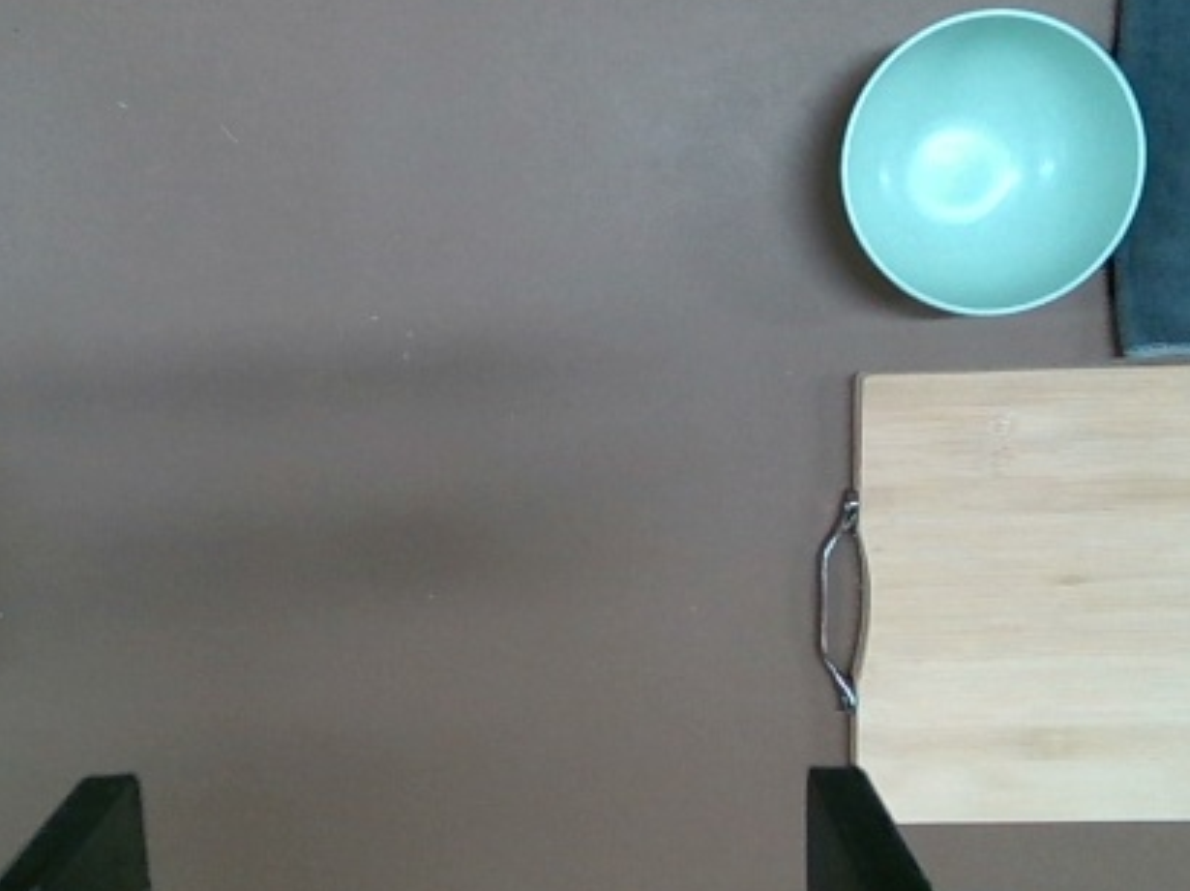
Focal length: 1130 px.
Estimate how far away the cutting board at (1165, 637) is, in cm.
59.2
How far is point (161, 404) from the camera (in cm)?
57.7
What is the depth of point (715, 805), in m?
0.60
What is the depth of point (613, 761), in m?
0.59
